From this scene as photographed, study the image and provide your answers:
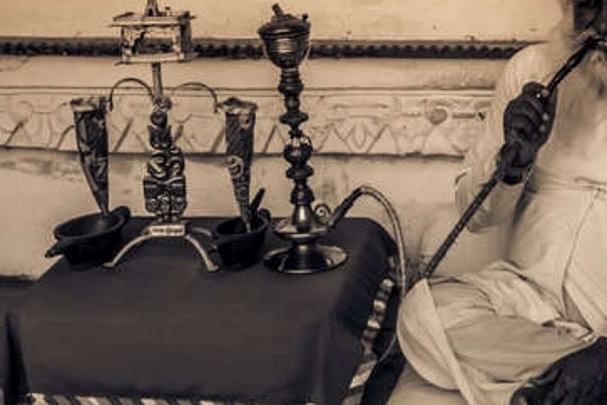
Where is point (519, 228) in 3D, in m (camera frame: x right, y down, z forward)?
(0.67, 0.08, 4.42)

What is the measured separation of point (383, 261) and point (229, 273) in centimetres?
64

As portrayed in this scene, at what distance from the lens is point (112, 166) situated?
5306mm

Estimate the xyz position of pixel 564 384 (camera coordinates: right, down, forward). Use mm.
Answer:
(714, 498, 3923)

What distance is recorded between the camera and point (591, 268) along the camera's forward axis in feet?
13.9

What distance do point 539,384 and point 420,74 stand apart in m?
1.37

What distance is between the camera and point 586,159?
4301 millimetres

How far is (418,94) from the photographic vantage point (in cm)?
492

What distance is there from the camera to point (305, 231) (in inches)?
170

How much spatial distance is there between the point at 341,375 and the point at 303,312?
0.22 metres

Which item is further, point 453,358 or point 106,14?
point 106,14

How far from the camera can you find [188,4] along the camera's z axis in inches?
199

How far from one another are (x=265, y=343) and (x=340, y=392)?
0.85ft

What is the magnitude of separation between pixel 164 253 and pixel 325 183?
86 cm

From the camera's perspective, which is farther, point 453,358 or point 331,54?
point 331,54

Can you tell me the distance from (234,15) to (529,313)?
61.7 inches

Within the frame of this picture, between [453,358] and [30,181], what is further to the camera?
[30,181]

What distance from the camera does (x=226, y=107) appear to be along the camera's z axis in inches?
173

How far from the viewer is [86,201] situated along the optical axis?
17.6ft

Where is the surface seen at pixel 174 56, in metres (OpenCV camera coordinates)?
(-0.38, -0.44, 4.30)

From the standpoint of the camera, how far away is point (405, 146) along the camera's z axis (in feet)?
16.3
